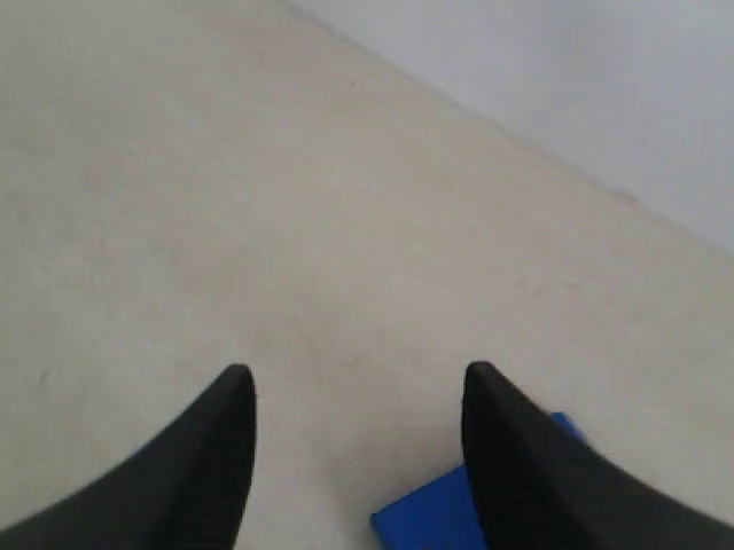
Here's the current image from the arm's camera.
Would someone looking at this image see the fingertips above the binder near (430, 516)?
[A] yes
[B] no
A
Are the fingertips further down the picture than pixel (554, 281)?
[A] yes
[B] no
A
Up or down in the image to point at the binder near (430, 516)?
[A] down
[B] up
A
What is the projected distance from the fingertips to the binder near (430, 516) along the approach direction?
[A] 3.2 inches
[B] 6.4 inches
B
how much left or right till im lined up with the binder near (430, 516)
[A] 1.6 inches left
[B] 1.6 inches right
B
